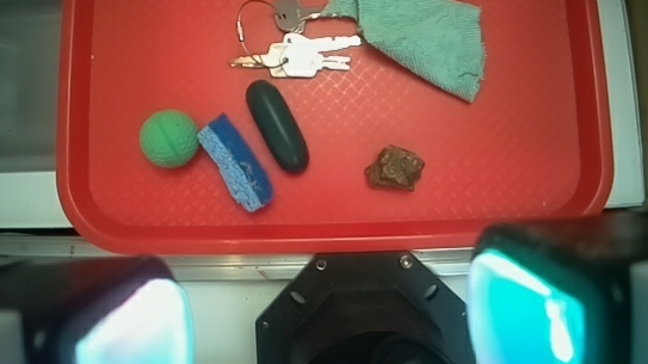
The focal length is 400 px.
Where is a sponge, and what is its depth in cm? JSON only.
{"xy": [236, 162], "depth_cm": 26.2}
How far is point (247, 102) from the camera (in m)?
0.282
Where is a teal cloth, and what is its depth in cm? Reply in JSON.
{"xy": [429, 32], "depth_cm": 29.2}
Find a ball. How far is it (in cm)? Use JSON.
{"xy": [168, 139], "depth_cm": 25.1}
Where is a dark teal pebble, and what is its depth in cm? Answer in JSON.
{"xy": [277, 125], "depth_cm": 27.1}
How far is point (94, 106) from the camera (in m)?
0.291
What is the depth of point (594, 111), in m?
0.290
